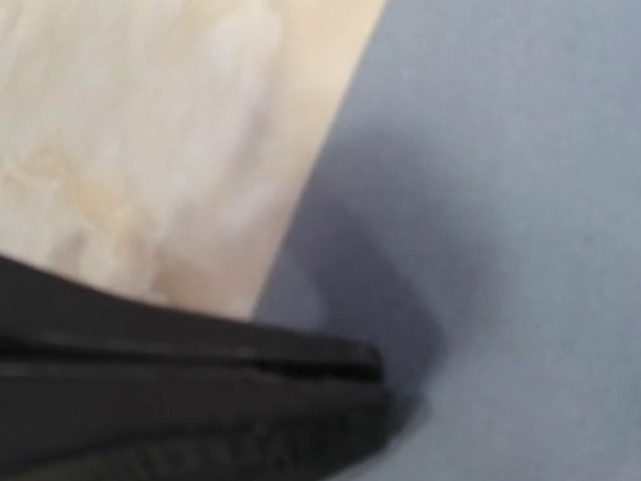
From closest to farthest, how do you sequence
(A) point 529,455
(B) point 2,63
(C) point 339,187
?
(A) point 529,455
(C) point 339,187
(B) point 2,63

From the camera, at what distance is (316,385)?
0.082 m

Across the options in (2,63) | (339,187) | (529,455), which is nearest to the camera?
(529,455)

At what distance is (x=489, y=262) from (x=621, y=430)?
0.027 metres

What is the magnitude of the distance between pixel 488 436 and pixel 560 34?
5.4cm

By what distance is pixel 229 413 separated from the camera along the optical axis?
74 mm

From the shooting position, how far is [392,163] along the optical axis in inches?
3.96

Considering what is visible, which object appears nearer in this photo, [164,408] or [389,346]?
[164,408]

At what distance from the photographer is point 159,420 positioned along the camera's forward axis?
7.0cm

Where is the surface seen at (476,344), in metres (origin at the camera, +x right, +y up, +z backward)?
(0.021, -0.014, -0.090)

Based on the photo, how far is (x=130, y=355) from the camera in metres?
0.077

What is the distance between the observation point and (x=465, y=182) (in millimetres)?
94

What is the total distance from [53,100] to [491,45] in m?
0.108

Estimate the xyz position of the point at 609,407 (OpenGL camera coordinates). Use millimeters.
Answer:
(35, -20, -79)

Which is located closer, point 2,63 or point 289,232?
point 289,232

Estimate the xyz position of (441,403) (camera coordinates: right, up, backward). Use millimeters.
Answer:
(16, -22, -92)

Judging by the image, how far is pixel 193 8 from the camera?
131 millimetres

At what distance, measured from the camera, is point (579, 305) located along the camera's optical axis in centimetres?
8.3

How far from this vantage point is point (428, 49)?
0.324ft

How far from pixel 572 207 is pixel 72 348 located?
6.3cm

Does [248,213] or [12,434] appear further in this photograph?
[248,213]

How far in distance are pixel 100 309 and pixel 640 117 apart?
0.069 meters

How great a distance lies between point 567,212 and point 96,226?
96mm
